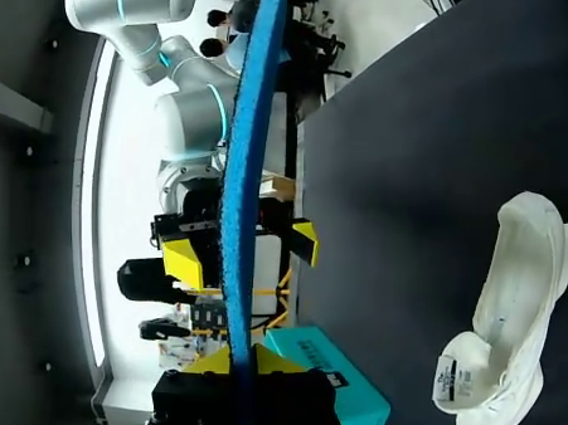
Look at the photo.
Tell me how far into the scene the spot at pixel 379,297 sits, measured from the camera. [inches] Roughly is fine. ~19 in.
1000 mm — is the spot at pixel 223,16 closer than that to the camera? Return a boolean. False
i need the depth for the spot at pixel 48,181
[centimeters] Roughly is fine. ~216 cm.
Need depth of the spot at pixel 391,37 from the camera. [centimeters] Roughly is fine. ~145 cm.
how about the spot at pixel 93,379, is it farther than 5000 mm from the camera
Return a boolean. False
